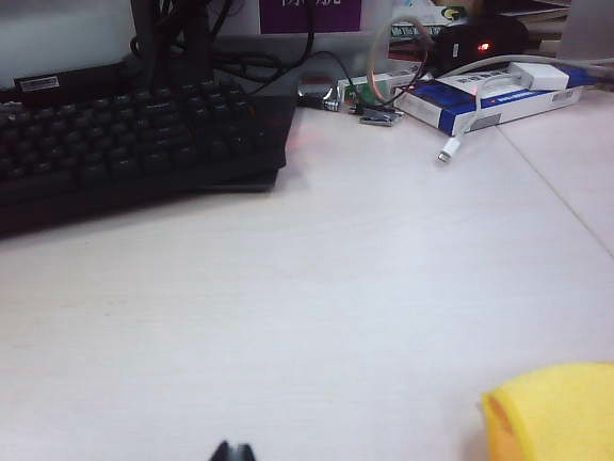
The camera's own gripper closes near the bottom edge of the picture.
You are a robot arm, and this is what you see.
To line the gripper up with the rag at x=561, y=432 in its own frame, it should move 4.8 inches right and 3.1 inches down.
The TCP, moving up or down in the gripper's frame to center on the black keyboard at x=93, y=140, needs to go 1.2 inches down.
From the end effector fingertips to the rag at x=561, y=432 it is 6.4 inches.
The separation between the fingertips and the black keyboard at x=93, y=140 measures 14.5 inches.
